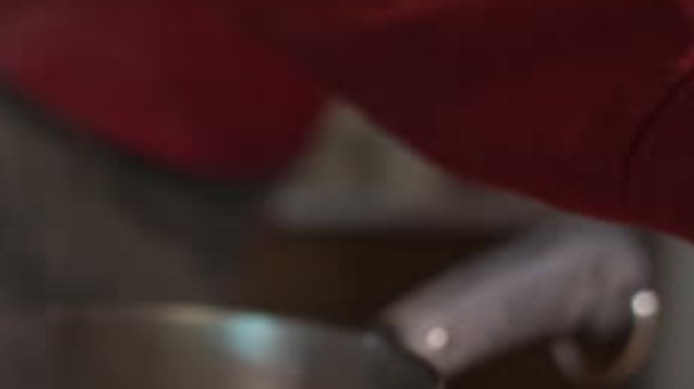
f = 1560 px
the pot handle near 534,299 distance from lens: 61cm.
